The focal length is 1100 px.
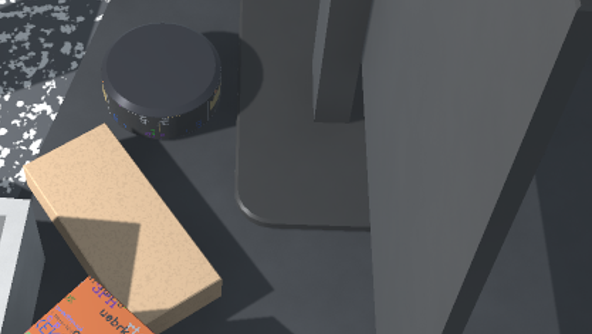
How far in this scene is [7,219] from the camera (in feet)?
2.13

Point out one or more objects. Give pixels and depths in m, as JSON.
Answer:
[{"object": "monitor", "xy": [440, 47], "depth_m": 0.457}]

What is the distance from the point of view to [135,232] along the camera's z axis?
27.82 inches

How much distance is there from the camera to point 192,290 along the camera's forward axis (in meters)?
0.69

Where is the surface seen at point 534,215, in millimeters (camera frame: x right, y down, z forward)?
(162, 33, 765)

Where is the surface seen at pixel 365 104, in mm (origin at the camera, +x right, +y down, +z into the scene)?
(44, -40, 704)

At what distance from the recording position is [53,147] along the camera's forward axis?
2.520 ft

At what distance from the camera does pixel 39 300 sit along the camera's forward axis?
2.309ft

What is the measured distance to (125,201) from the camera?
71.9 cm

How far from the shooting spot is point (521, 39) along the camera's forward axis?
331 mm

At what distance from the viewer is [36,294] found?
70.1cm
